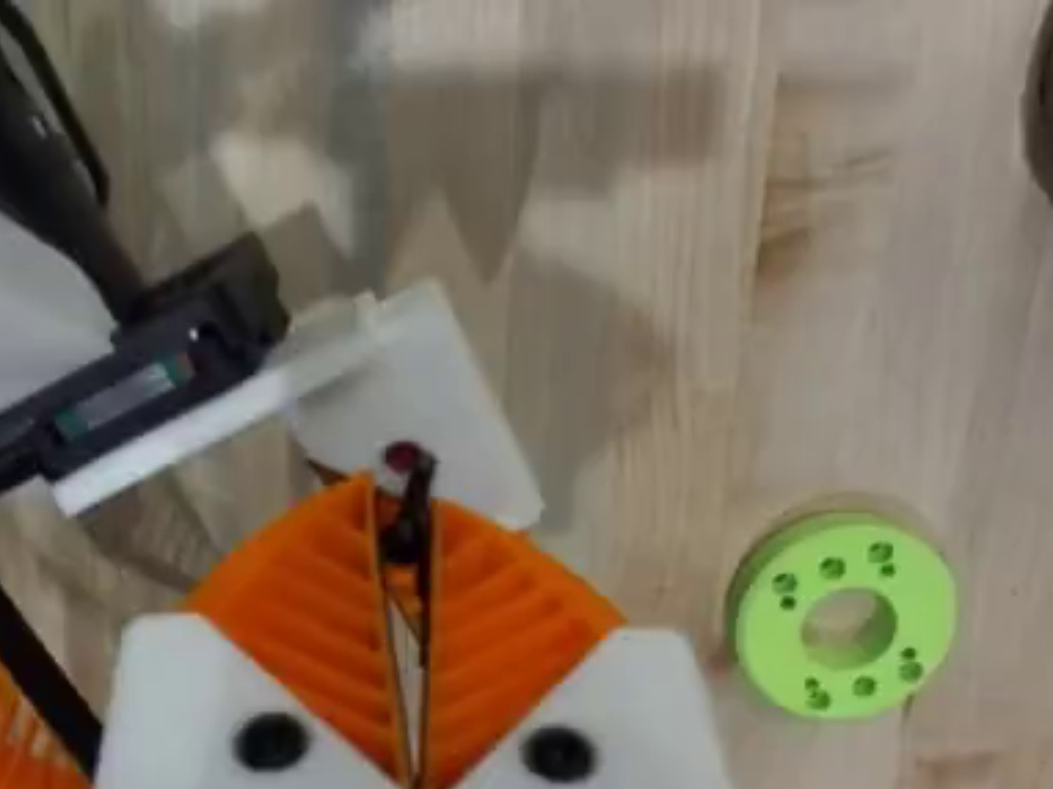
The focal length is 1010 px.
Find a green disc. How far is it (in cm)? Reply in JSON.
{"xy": [836, 561], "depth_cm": 40.2}
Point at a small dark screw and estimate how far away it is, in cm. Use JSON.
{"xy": [271, 743], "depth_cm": 13.9}
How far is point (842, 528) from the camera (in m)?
0.394
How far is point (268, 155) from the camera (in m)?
0.366
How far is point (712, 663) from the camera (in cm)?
43.4
